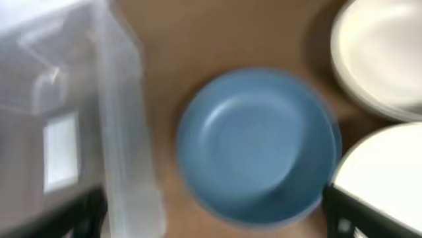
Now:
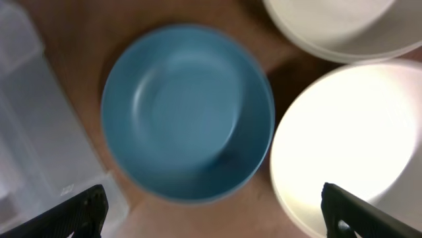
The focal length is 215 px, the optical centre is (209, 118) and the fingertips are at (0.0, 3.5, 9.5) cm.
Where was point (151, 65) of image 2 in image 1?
[227, 98]
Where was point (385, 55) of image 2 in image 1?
out of view
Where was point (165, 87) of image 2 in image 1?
[234, 119]
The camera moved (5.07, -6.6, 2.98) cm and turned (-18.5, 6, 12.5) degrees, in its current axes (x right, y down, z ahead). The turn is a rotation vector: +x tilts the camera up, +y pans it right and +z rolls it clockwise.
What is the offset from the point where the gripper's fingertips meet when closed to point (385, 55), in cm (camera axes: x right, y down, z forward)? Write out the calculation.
Match in image 1: out of view, so can't triangulate
Depth ≈ 22.2 cm
Right of the camera ≈ 18.5 cm
Down from the camera ≈ -6.6 cm
From the fingertips = (right, down, depth) - fingertips = (18.5, -6.6, 22.2) - (0.0, 3.5, 9.5) = (18.5, -10.1, 12.7) cm
Would closing now pinch that exact spot? no
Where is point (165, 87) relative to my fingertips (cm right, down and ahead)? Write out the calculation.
Match in image 1: (234, 119)
Lens distortion: small
With the camera's turn undone = (234, 119) rotated by (18.5, -6, -12.5) degrees = (204, 45)
Shift in y = 45 - 87 = -42 px
Pixels from centre = 45 - 118 = -73 px
Depth = (focal length * move down - pixels from centre * move ahead) / shift = (215 * (-6.6) - (-73) * 2.98) / (-42) = (-1419 - (-217.54)) / (-42) = -1201.46 / (-42) = 28.6 cm
Right of the camera = (x - centre x) * depth / focal length = (165 - 209) * 28.6 / 215 = -5.9 cm
Down from the camera = (y - centre y) * depth / focal length = (87 - 118) * 28.6 / 215 = -4.1 cm
From the fingertips = (right, down, depth) - fingertips = (-5.9, -4.1, 28.6) - (0.0, 3.5, 9.5) = (-5.9, -7.6, 19.1) cm
Would closing now pinch that exact spot? no
